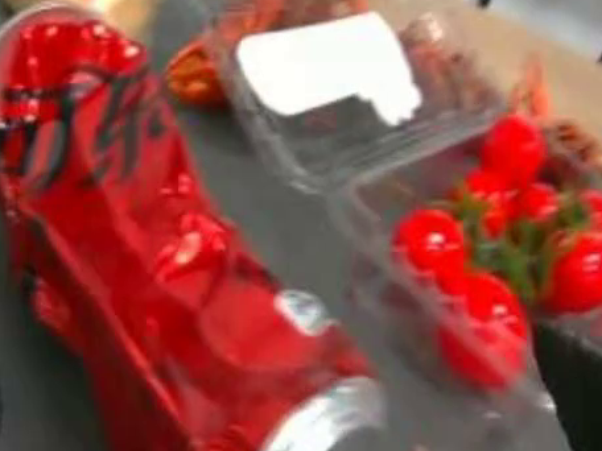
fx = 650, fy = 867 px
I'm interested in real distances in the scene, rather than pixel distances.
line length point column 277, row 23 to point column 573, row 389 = 23.7 centimetres.
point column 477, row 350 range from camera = 21.6 centimetres.
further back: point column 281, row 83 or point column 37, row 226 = Point column 281, row 83.
